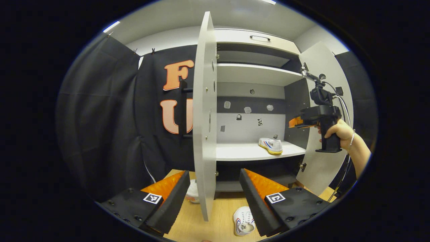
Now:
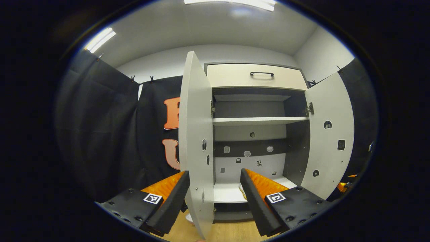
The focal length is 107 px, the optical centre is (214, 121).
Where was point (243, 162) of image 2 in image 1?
[244, 120]
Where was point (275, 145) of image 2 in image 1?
[275, 104]
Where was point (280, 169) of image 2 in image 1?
[281, 131]
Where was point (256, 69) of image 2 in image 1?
[255, 34]
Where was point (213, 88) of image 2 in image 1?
[217, 43]
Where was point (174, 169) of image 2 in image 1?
[171, 133]
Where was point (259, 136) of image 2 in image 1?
[259, 94]
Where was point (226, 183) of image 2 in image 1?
[227, 142]
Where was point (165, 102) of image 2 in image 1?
[166, 67]
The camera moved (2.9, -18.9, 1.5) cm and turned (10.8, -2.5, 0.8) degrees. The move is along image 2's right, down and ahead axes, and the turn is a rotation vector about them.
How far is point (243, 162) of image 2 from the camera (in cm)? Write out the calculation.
Same point in image 1: (244, 120)
Lens distortion: too large to triangulate
Estimated depth: about 64.3 cm
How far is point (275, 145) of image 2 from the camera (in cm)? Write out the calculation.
Same point in image 1: (275, 104)
Lens distortion: too large to triangulate
Estimated depth: about 63.0 cm
